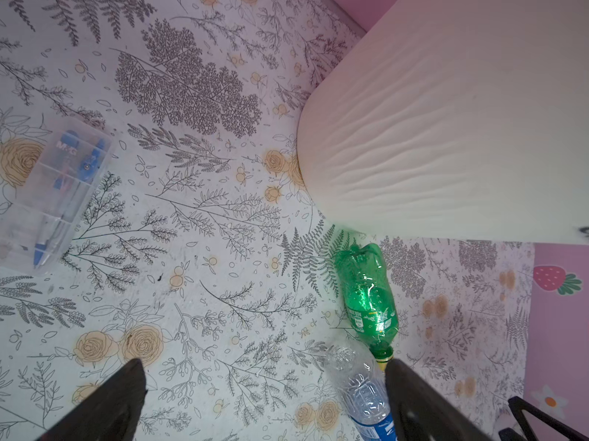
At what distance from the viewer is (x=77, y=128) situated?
0.20 metres

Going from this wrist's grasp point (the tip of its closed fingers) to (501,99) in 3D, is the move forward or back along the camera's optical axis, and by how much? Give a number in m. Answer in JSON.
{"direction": "forward", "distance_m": 0.061}

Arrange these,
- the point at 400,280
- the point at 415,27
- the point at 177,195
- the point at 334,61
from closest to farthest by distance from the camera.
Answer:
the point at 415,27
the point at 177,195
the point at 334,61
the point at 400,280

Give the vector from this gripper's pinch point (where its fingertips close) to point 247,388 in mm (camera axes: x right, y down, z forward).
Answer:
(-45, 130, 187)

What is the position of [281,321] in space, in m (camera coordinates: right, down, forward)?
(-0.019, 0.119, 0.307)

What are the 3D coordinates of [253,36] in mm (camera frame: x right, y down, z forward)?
(-54, -214, 313)

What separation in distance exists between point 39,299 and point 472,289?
0.69 metres

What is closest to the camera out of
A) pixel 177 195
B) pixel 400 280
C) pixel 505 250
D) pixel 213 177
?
pixel 177 195

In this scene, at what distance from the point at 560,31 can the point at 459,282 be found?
19.17 inches

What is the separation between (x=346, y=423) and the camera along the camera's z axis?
1.156 ft

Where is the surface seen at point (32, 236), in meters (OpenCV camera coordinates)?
(-0.214, 0.012, 0.178)

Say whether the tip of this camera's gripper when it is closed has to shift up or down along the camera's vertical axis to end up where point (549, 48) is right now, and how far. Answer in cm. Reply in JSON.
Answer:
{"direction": "up", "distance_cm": 13.0}

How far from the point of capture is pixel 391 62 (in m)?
0.21

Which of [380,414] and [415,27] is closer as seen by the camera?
[415,27]

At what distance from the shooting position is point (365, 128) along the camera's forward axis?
0.23 meters

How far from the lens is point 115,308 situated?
0.700 ft

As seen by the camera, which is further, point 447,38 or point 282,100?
point 282,100

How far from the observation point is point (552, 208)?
0.17 metres

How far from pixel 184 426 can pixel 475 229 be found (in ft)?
1.07

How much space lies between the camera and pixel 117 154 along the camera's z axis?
22.5 cm

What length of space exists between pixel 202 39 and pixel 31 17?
0.489ft

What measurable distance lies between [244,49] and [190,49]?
67mm

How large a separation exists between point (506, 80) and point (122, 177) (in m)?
0.29

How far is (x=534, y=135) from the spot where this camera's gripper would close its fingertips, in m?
0.18

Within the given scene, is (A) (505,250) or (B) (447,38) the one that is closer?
(B) (447,38)

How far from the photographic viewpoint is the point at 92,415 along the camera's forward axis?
0.193 ft

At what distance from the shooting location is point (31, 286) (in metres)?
0.18
